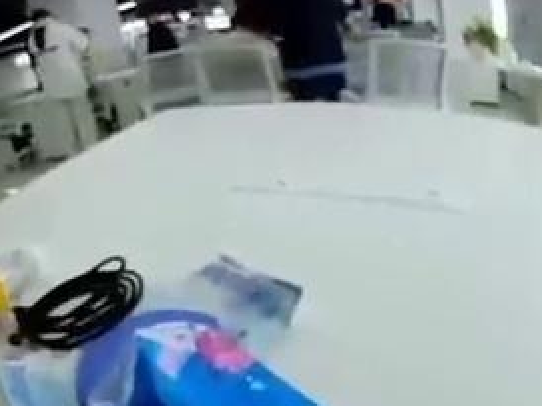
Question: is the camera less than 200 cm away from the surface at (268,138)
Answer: yes

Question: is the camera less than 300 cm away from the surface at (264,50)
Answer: yes

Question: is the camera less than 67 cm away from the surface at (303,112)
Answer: no

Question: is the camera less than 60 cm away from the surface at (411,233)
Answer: yes

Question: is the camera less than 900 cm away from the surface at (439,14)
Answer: yes

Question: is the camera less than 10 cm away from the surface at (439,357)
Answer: no

